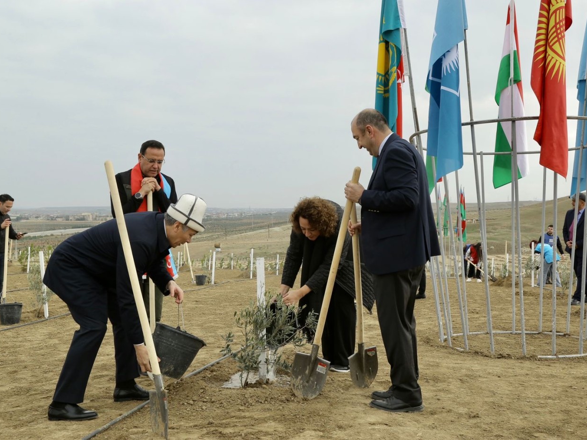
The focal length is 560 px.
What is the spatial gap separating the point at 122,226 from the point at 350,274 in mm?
2076

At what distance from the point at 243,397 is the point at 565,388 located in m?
2.48

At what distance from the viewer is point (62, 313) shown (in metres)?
9.16

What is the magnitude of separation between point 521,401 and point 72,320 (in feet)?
20.8

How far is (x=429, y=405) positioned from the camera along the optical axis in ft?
12.6

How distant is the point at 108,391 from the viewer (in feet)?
14.4

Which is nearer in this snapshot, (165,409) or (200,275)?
(165,409)

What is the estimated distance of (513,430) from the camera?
3.35 m

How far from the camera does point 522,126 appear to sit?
6140mm

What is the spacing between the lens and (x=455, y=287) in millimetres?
13382

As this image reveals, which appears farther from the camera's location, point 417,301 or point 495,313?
point 417,301

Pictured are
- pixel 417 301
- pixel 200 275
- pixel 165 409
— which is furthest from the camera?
pixel 200 275

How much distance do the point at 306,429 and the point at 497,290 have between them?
9.92 m

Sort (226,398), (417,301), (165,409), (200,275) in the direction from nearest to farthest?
(165,409) < (226,398) < (417,301) < (200,275)

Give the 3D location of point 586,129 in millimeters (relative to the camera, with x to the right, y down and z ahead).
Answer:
(3320, -1025, 6252)

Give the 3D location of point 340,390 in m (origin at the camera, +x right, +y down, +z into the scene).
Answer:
(0.35, 1.29, 4.20)

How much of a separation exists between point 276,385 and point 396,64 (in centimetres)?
316

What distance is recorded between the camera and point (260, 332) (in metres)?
4.07

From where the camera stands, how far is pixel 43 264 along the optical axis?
8.19 m

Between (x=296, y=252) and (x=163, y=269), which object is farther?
(x=296, y=252)

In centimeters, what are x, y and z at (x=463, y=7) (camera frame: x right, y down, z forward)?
(158, -198, 516)

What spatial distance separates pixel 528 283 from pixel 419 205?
1275 centimetres

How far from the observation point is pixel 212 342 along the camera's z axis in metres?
6.56
